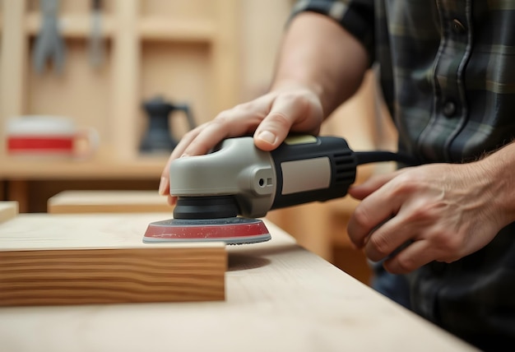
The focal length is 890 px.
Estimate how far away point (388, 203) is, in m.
0.992
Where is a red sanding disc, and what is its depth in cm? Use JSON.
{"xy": [207, 230], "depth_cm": 92.1}
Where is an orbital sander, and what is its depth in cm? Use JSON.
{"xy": [257, 185], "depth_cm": 97.8}
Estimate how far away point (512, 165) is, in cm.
98.8
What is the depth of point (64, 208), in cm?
122.1
